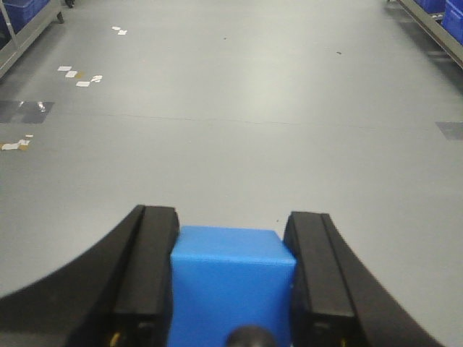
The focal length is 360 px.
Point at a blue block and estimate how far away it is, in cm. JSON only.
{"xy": [232, 274], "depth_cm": 11.0}
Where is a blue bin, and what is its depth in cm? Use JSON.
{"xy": [456, 12], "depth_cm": 184.8}
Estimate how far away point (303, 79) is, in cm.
198.3
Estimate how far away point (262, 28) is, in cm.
244.7
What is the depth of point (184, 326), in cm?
11.6
